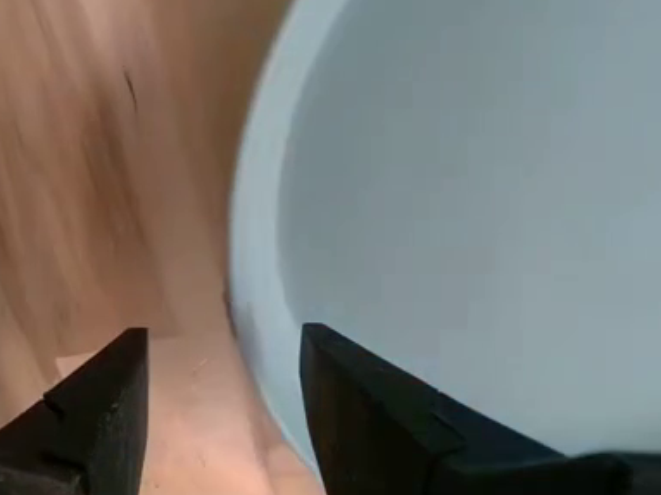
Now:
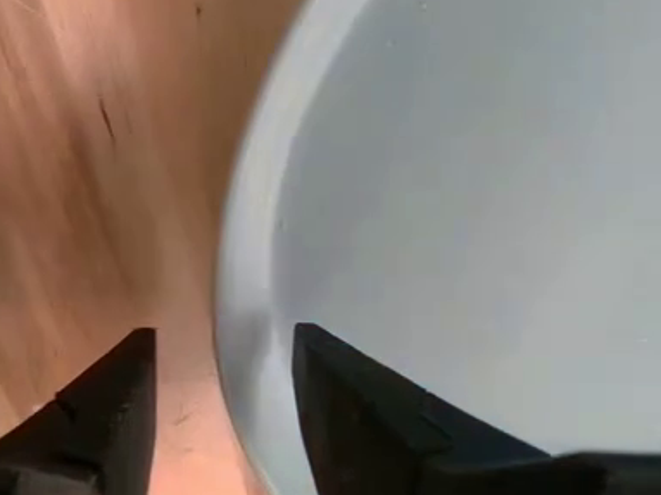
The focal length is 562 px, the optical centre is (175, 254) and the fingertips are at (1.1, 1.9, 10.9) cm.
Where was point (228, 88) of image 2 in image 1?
[239, 57]
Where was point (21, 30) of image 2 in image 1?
[55, 1]
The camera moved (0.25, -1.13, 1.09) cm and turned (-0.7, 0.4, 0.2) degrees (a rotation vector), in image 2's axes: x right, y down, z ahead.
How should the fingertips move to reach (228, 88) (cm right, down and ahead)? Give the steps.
Match in image 1: (239, 57)
Lens distortion: small
Without the rotation = (239, 57) rotated by (0.7, -0.4, -0.2) degrees = (235, 49)
Shift in y = 49 − 88 = -39 px
Pixels from centre = 49 − 254 = -205 px
Depth = (focal length × move down − pixels from centre × move ahead) / shift = (562 × (-1.13) − (-205) × 1.09) / (-39) = (-635.06 − (-223.45)) / (-39) = -411.61 / (-39) = 10.6 cm
Right of the camera = (x − centre x) × depth / focal length = (228 − 175) × 10.6 / 562 = 1.0 cm
Down from the camera = (y − centre y) × depth / focal length = (88 − 254) × 10.6 / 562 = -3.1 cm
From the fingertips = (right, down, depth) − fingertips = (1.0, -3.1, 10.6) − (1.1, 1.9, 10.9) = (-0.1, -5.0, -0.3) cm
Would the fingertips close on that exact spot? no
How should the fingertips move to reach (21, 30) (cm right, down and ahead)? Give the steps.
Match in image 1: (55, 1)
Lens distortion: small
Without the rotation = (55, 1) rotated by (0.7, -0.4, -0.2) degrees = (49, -7)
Shift in y = -7 − 30 = -37 px
Pixels from centre = -7 − 254 = -261 px
Depth = (focal length × move down − pixels from centre × move ahead) / shift = (562 × (-1.13) − (-261) × 1.09) / (-37) = (-635.06 − (-284.49)) / (-37) = -350.57 / (-37) = 9.5 cm
Right of the camera = (x − centre x) × depth / focal length = (21 − 175) × 9.5 / 562 = -2.6 cm
Down from the camera = (y − centre y) × depth / focal length = (30 − 254) × 9.5 / 562 = -3.8 cm
From the fingertips = (right, down, depth) − fingertips = (-2.6, -3.8, 9.5) − (1.1, 1.9, 10.9) = (-3.7, -5.7, -1.4) cm
Would the fingertips close on that exact spot? no
